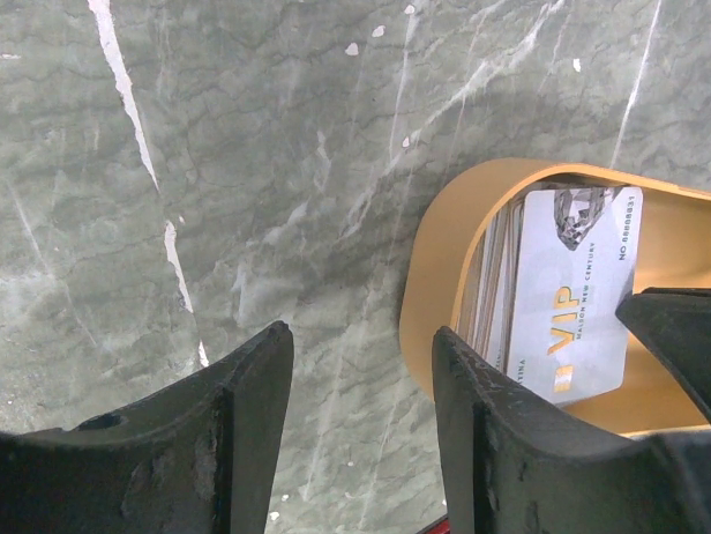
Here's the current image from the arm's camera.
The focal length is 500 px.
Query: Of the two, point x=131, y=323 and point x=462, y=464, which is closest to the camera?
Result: point x=462, y=464
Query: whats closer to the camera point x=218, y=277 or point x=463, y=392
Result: point x=463, y=392
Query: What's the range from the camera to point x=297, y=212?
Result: 170 millimetres
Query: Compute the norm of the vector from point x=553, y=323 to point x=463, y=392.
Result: 104 millimetres
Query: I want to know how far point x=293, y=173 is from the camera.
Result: 166 millimetres
